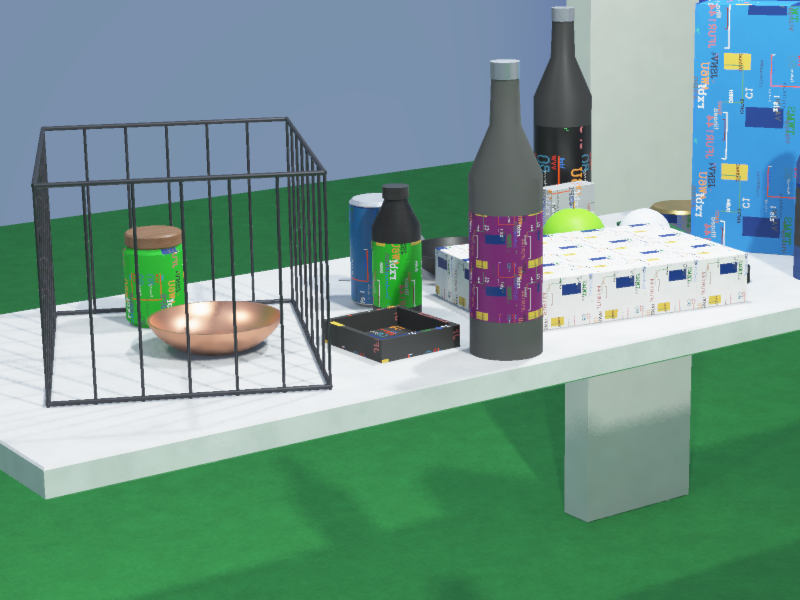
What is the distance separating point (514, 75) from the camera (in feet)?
6.13

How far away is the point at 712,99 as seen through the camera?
2353mm

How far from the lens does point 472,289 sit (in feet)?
6.30

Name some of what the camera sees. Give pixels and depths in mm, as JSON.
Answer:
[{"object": "jar", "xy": [153, 271], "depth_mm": 2043}]

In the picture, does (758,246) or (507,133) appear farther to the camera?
(758,246)

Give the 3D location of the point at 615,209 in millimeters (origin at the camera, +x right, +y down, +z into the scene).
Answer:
(405, -170, 3526)

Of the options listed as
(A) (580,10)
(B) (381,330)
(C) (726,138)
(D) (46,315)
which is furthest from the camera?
(A) (580,10)

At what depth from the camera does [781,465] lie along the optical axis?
395.3cm

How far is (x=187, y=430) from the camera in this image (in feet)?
5.61

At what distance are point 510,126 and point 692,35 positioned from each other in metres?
1.76

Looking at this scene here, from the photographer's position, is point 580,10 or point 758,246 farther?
point 580,10

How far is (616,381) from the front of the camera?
11.849 ft

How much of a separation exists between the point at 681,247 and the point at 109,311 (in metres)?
0.66

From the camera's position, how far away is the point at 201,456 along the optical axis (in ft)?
5.58

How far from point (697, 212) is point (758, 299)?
27.6cm

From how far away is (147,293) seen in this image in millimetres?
2049

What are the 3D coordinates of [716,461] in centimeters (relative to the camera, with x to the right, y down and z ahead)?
(67.2, 34.3, 398.5)

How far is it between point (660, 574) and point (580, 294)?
1467 millimetres
